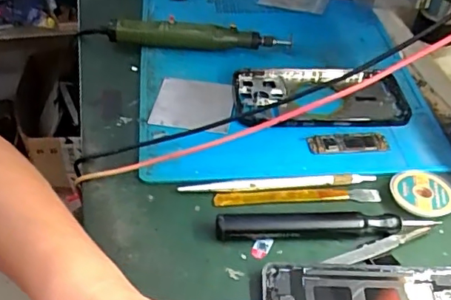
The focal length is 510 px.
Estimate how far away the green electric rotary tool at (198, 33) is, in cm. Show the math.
Edge pixels: (106, 31), (290, 42)
True size parallel to the image plane ≈ 18.1 cm
Apparent size = √((290 - 106)² + (42 - 31)²) = 184 px
Distance = focal length × true size / apparent size = 510 × 18.1 / 184 = 50.2 cm
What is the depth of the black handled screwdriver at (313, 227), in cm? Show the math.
Edge pixels: (215, 226), (438, 223)
True size parallel to the image plane ≈ 15.1 cm
Apparent size = √((438 - 215)² + (226 - 223)²) = 223 px
Distance = focal length × true size / apparent size = 510 × 15.1 / 223 = 34.5 cm
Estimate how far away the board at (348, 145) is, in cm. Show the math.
Edge pixels: (307, 145), (387, 142)
True size parallel to the image plane ≈ 6.5 cm
Apparent size = √((387 - 307)² + (145 - 142)²) = 80 px
Distance = focal length × true size / apparent size = 510 × 6.5 / 80 = 41.4 cm
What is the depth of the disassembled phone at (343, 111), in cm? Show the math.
Edge pixels: (233, 96), (405, 97)
True size parallel to the image plane ≈ 15.1 cm
Apparent size = √((405 - 233)² + (97 - 96)²) = 172 px
Distance = focal length × true size / apparent size = 510 × 15.1 / 172 = 44.8 cm
